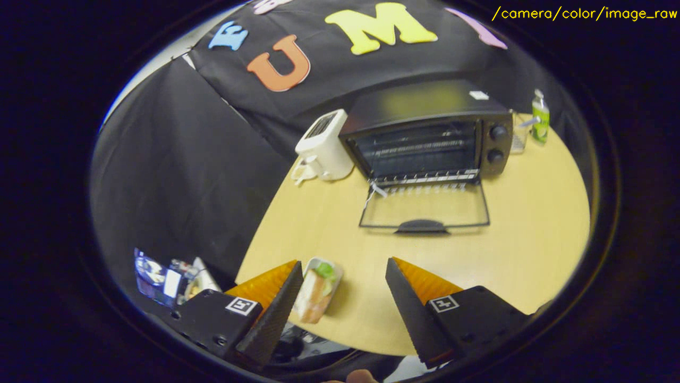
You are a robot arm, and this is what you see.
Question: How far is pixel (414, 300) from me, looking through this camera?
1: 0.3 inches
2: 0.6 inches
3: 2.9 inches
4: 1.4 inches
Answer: 3

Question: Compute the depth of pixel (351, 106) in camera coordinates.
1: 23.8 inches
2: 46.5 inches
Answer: 1

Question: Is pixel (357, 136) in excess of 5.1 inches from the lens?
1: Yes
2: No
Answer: 1

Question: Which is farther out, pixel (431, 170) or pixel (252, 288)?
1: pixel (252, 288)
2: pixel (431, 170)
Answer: 2

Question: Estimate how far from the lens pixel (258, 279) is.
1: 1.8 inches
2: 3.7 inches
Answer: 2

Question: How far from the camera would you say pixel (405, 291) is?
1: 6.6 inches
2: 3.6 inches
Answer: 2

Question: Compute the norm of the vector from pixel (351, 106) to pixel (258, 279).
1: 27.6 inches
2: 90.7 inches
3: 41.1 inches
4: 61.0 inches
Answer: 1

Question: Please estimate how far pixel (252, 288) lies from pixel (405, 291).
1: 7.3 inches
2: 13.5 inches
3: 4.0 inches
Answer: 3

